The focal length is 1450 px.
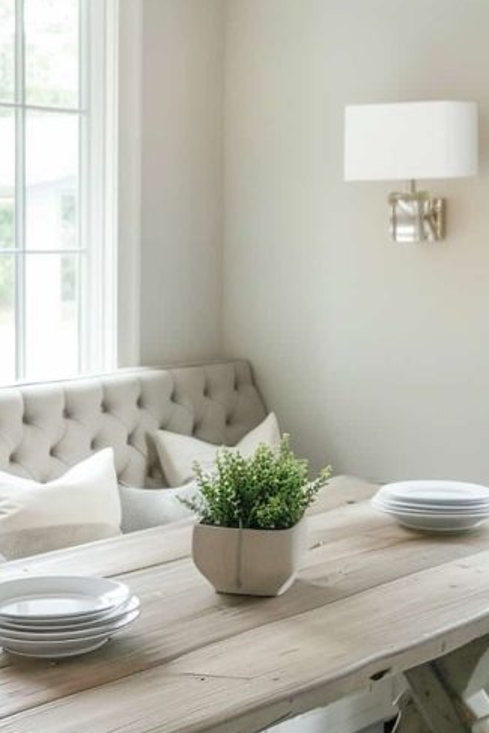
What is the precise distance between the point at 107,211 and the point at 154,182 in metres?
0.20

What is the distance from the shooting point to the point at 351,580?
2566 millimetres

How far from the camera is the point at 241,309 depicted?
4666 millimetres

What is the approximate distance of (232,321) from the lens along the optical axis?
4.69 m

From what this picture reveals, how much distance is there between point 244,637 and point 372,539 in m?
0.76

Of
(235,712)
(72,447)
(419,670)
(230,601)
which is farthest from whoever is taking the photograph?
(72,447)

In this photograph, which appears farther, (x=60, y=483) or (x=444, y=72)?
(x=444, y=72)

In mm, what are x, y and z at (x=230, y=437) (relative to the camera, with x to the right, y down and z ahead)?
(-42, 216, 4431)

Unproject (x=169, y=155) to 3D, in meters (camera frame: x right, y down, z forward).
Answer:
(-0.23, -0.64, 4.45)

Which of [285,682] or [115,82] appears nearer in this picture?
[285,682]

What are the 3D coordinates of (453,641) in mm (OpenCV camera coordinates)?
(331, 437, 2310)

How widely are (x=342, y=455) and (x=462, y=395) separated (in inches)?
18.3

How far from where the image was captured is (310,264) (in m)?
4.49

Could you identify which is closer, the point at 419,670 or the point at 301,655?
the point at 301,655

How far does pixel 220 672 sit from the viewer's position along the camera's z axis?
202 cm

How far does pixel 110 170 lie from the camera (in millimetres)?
4262

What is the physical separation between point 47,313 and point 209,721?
245 cm

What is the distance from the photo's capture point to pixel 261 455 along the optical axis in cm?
240

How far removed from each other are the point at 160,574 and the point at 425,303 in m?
1.88

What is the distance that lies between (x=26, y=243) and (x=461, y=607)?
2.06m

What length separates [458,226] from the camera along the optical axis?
4.15 m

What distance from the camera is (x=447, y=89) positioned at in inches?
164

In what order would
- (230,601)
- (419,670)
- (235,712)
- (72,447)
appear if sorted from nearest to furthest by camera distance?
(235,712) → (230,601) → (419,670) → (72,447)
